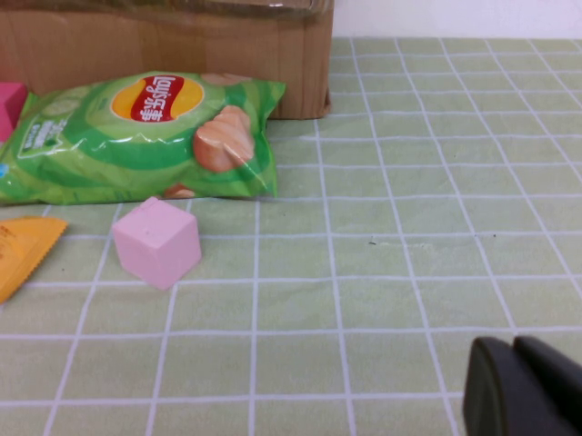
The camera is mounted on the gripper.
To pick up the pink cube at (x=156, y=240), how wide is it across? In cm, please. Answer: approximately 5.5 cm
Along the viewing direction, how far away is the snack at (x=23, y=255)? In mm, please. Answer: approximately 333 mm
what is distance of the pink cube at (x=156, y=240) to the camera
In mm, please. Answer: approximately 317 mm
